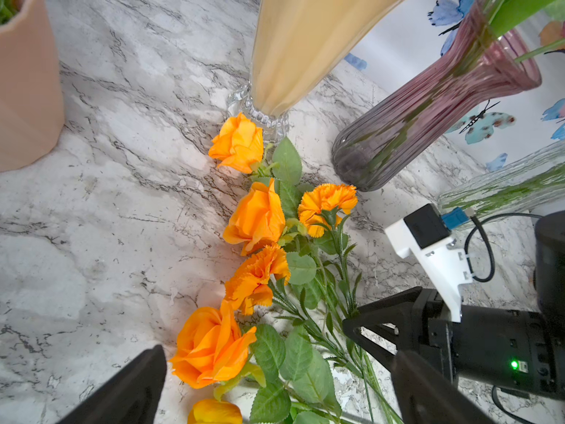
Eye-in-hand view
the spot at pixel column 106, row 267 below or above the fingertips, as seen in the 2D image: above
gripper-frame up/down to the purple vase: 10 cm up
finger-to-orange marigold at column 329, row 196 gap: 19 cm
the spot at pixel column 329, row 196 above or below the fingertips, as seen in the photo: above
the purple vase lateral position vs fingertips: 19 cm right
